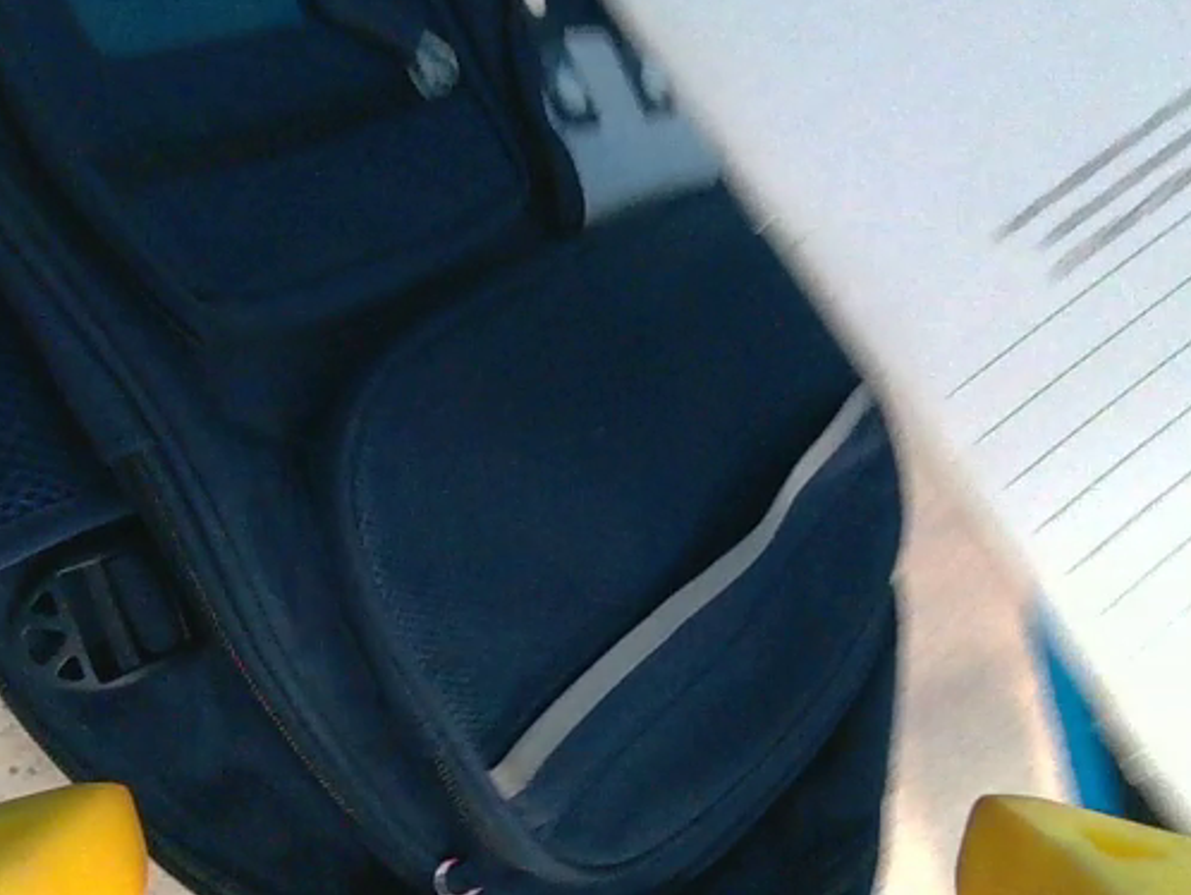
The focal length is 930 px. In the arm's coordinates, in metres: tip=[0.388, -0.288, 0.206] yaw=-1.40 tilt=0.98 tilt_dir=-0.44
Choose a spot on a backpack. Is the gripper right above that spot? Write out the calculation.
Backpack: at (560, 458)
Spot straight below the gripper: (171, 804)
Gap right in the picture ≈ 0.091 m
Gap up in the picture ≈ 0.087 m
Picture right, in the arm's axes = (cos(yaw), sin(yaw)) = (cos(-1.40), sin(-1.40)) = (0.170, -0.985)
Picture up, in the arm's axes = (-sin(yaw), cos(yaw)) = (0.985, 0.170)
Move = gap right · picture right + gap up · picture up = 0.091 · (0.170, -0.985) + 0.087 · (0.985, 0.170) = (0.101, -0.075) m
New position = tip + move = (0.388, -0.288) + (0.101, -0.075) = (0.489, -0.363) m
Length of the move = √(0.101² + (-0.075)²) = 0.126 m
Lined up (within 0.02 m)? 0.126 ≥ 0.02, so no
